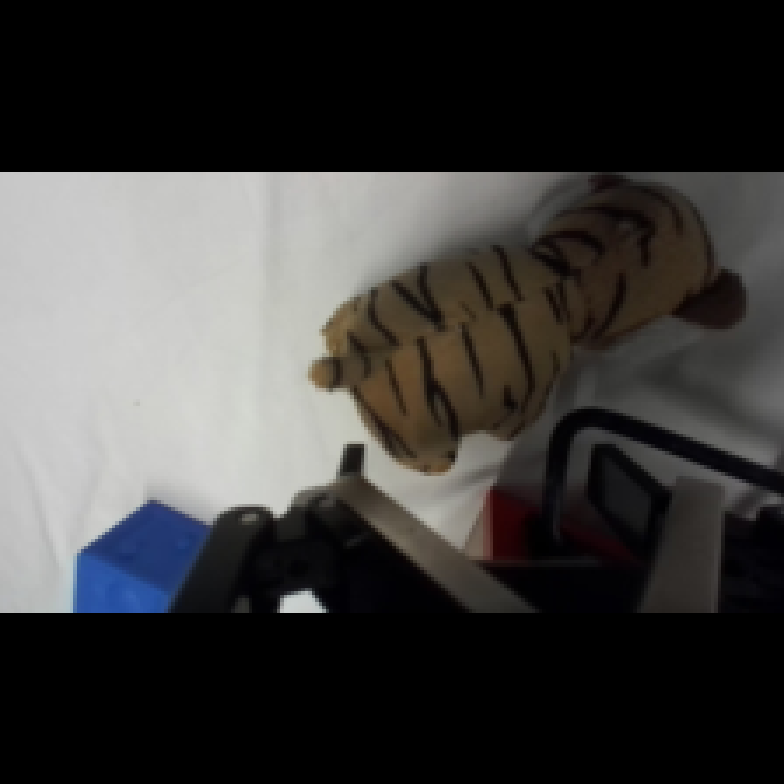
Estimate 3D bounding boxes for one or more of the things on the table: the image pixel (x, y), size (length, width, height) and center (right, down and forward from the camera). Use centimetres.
tiger plush toy: [446, 351]; [13.4, 6.7, 5.8]; [5.0, -2.5, 15.0] cm

